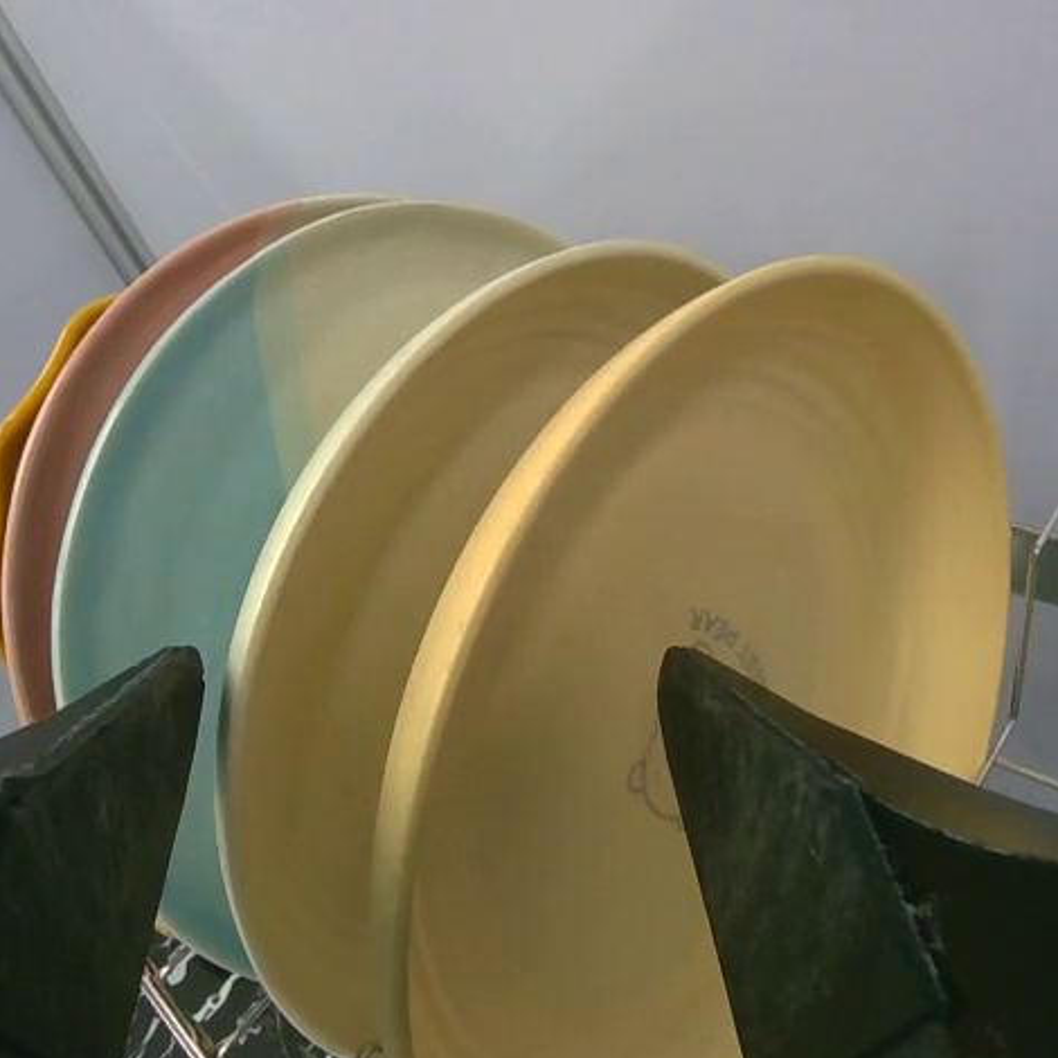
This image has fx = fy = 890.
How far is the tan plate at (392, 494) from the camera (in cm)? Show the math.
Actual size ≈ 13.9 cm
Opposite edges: (248, 950), (566, 251)
Size in pixels = √((566 - 248)² + (950 - 251)²) = 768 px
Depth = focal length × actual size / size in pixels = 890 × 13.9 / 768 = 16.1 cm
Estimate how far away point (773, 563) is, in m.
0.199
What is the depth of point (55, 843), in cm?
9.1
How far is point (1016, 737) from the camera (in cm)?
48.0
